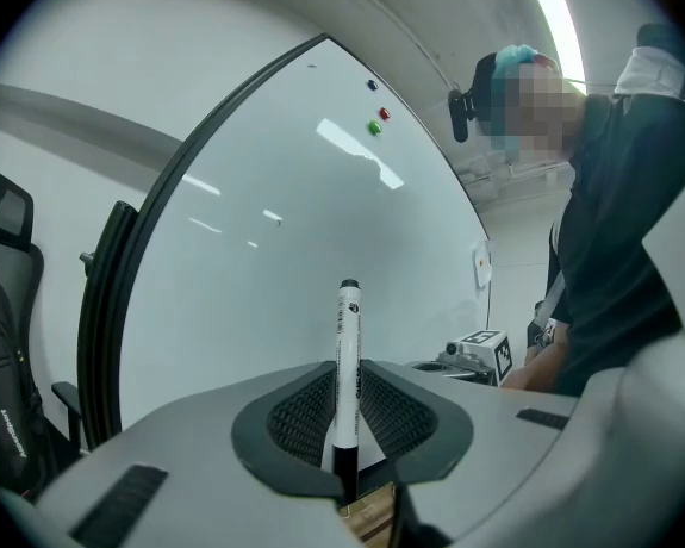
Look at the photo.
Camera distance of the whiteboard marker at [347, 360]? Reply in plain English.
The whiteboard marker at [347, 360] has a depth from the camera of 10.9 cm.
Camera distance of the spot at pixel [362, 122]? Reply in plain English.
The spot at pixel [362, 122] lies at roughly 26.7 cm from the camera.
Which of the spot at pixel [487, 163] and the spot at pixel [309, 174] is at the greater distance from the camera? Reply in plain English.
Of the spot at pixel [487, 163] and the spot at pixel [309, 174], the one sitting further away is the spot at pixel [487, 163].
depth from camera for the spot at pixel [300, 263]
Reply in plain English.
The spot at pixel [300, 263] has a depth from the camera of 19.4 cm.
